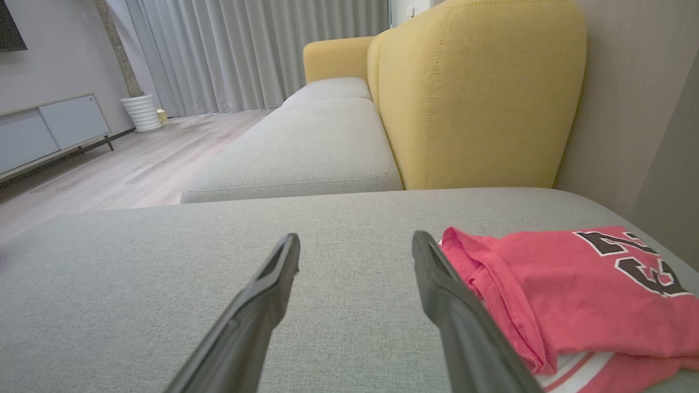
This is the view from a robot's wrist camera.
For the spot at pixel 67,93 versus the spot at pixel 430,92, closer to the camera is the spot at pixel 430,92.
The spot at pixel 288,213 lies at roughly 44.1 centimetres from the camera.
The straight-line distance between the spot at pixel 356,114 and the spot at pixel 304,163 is 54.0 centimetres.
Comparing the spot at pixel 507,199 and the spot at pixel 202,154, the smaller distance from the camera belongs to the spot at pixel 507,199.
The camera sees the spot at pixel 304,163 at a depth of 71.4 centimetres.
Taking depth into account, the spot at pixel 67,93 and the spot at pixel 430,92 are 348.2 centimetres apart.
